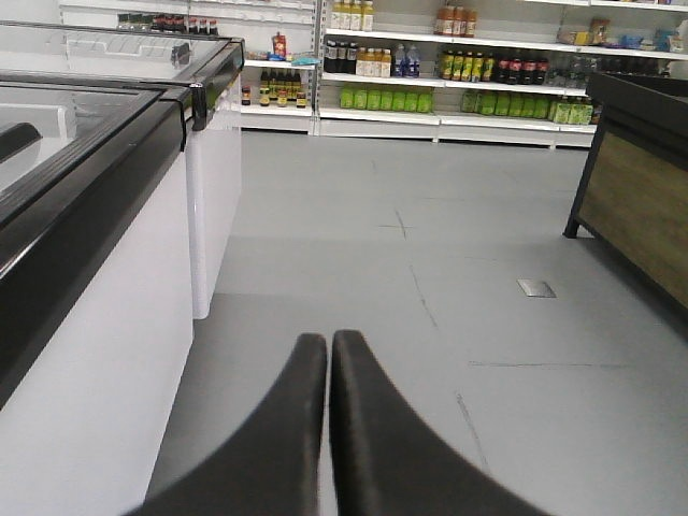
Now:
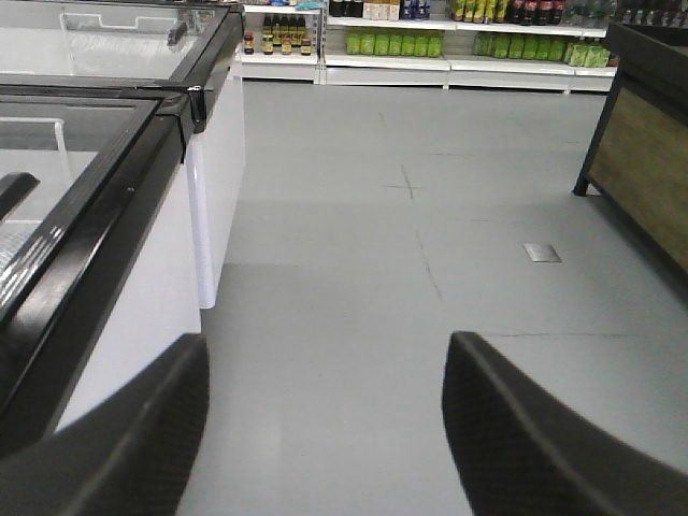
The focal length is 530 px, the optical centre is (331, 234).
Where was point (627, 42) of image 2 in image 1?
[609, 88]
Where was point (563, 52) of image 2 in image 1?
[548, 110]
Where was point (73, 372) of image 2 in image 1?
[67, 287]
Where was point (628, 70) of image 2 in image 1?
[611, 115]
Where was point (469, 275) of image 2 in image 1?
[464, 308]
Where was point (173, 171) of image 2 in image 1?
[173, 152]
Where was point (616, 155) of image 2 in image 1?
[604, 195]
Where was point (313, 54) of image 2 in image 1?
[308, 107]
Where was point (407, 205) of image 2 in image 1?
[401, 243]
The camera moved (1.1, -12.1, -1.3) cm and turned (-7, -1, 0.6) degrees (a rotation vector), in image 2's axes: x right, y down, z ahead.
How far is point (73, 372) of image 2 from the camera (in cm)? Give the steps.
In image 1: (67, 287)
Lens distortion: small
Corrected for the turn = (67, 287) rotated by (7, 1, -0.6) degrees = (80, 225)
Disparity in y = 225 - 372 = -147 px
Pixels from centre = 225 - 234 = -9 px
Depth = (focal length * move down - pixels from centre * move ahead) / disparity = (530 * (-12.1) - (-9) * (-1.3)) / (-147) = (-6413 - 11.7) / (-147) = -6424.7 / (-147) = 43.7 cm
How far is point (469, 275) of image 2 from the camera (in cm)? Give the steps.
In image 1: (464, 308)
Lens distortion: small
Corrected for the turn = (464, 308) rotated by (7, 1, -0.6) degrees = (473, 242)
Disparity in y = 242 - 275 = -33 px
Pixels from centre = 242 - 234 = 8 px
Depth = (focal length * move down - pixels from centre * move ahead) / disparity = (530 * (-12.1) - 8 * (-1.3)) / (-33) = (-6413 - (-10.4)) / (-33) = -6402.6 / (-33) = 194.0 cm
